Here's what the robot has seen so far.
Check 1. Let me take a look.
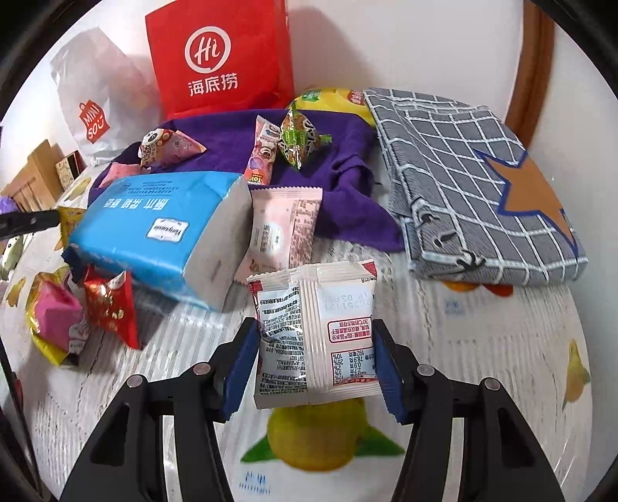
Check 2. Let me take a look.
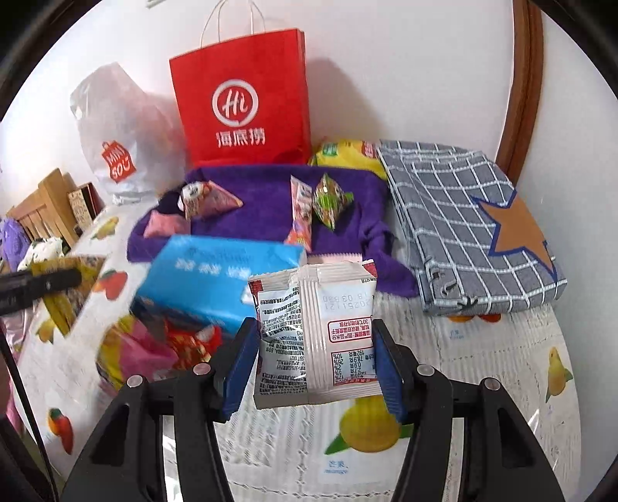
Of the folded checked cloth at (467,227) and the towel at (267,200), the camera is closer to the folded checked cloth.
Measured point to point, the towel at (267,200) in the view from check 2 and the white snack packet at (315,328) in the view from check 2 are 0.29 metres apart.
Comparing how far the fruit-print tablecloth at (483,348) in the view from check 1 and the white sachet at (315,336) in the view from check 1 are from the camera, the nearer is the white sachet.
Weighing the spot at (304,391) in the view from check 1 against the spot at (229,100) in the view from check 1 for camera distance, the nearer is the spot at (304,391) in the view from check 1.
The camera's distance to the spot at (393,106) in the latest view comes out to 0.39 metres.
